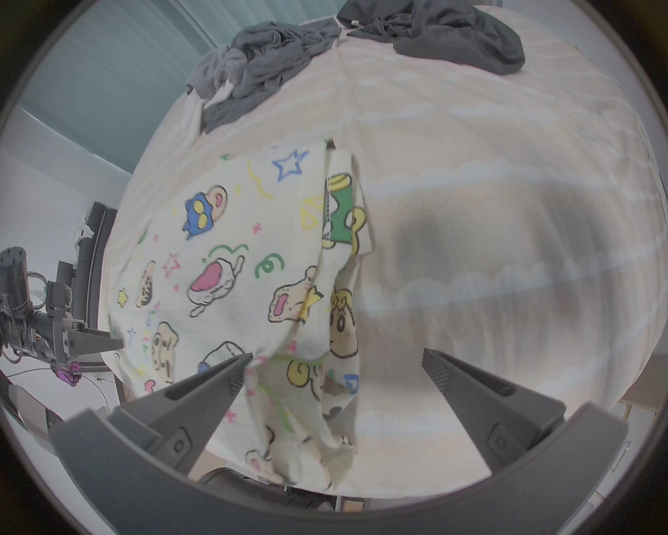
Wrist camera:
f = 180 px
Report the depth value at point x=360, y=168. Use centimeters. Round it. 12 centimeters
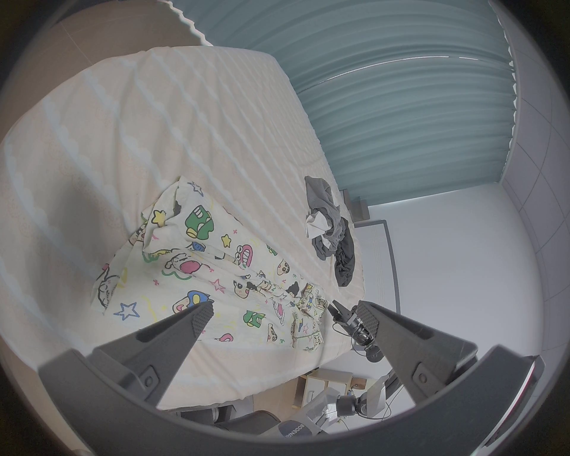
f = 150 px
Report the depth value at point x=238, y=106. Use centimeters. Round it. 33 centimeters
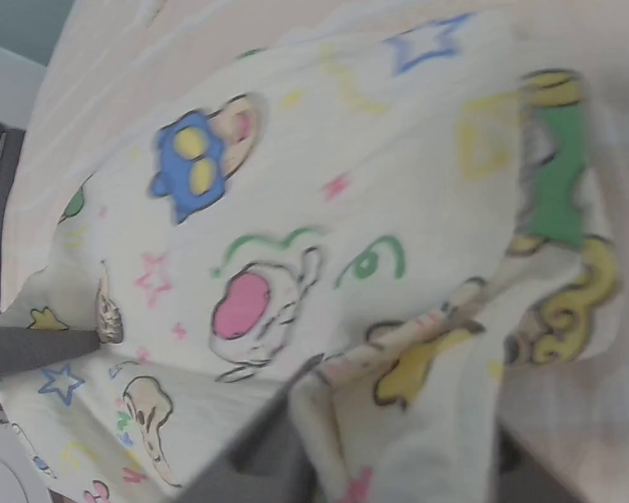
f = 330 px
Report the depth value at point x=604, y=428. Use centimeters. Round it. 7 centimeters
